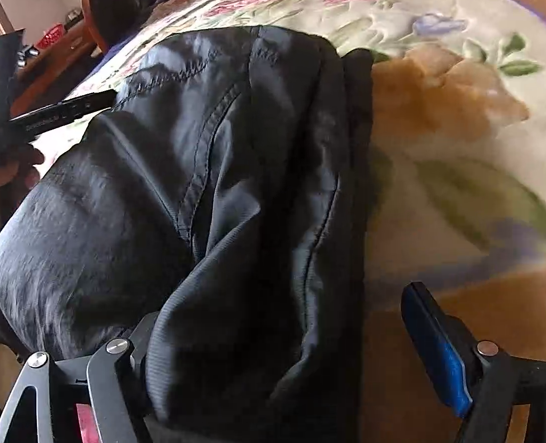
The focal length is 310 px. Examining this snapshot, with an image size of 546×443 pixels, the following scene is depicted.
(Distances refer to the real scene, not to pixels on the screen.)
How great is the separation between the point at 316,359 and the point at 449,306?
6.3 centimetres

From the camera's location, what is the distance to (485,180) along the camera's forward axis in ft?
0.462

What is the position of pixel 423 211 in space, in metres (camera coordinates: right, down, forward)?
(0.076, -0.004, 0.144)

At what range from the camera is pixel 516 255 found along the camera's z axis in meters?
0.110

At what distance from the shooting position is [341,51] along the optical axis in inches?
11.46

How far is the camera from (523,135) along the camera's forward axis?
148mm

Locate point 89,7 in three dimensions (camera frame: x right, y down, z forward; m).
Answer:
(-0.830, -0.895, 0.916)

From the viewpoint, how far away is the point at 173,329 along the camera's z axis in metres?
0.081

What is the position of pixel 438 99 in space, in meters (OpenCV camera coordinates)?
(0.120, -0.089, 0.191)

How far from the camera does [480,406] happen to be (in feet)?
0.151

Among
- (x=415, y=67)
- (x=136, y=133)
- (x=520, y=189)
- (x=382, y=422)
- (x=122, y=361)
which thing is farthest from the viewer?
(x=415, y=67)

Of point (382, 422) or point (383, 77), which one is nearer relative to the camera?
point (382, 422)

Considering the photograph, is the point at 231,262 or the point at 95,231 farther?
the point at 95,231

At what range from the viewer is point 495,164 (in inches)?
5.67

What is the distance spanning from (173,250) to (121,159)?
2.75 inches

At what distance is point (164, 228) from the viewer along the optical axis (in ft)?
0.449

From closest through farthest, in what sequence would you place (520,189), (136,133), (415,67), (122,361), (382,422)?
(122,361) < (382,422) < (520,189) < (136,133) < (415,67)

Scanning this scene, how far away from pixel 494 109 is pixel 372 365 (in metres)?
0.190

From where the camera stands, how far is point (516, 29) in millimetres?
216

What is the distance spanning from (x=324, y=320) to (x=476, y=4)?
457mm

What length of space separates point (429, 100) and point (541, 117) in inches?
3.54

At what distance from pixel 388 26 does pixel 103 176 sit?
0.346m

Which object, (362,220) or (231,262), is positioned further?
(362,220)
